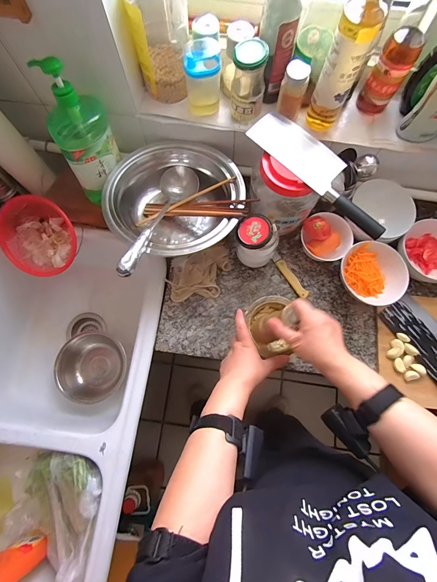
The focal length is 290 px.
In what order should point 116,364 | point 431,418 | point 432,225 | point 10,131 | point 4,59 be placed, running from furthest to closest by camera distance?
point 116,364 → point 432,225 → point 10,131 → point 4,59 → point 431,418

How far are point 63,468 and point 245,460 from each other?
0.395 meters

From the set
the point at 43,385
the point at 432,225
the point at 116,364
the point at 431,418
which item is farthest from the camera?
the point at 43,385

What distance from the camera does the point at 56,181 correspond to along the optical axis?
68.9 cm

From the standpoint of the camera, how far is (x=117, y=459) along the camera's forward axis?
1.857 feet

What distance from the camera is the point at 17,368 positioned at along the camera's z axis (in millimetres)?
779

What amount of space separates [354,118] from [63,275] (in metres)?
0.844

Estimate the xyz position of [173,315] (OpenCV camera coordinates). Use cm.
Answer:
(-9.8, 5.2, 64.4)

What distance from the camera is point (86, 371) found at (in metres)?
0.782

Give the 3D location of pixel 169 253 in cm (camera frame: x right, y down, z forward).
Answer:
(-9.0, -6.9, 53.8)

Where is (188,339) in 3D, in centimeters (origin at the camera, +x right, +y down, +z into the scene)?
(-6.4, 10.4, 63.1)

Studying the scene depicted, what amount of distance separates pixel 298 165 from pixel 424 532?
50.1 cm

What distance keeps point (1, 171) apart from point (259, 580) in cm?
78.7

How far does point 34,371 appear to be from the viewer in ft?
2.706

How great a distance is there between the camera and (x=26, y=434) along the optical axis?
0.575 m

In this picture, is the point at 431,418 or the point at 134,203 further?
the point at 134,203

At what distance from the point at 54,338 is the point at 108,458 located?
1.481 ft

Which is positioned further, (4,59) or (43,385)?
(43,385)

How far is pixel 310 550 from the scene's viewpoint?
0.894ft

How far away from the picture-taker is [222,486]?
335 mm

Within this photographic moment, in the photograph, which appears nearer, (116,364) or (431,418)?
(431,418)

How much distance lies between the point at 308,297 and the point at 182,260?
29.2cm

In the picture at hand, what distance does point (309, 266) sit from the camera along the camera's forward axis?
2.201 feet
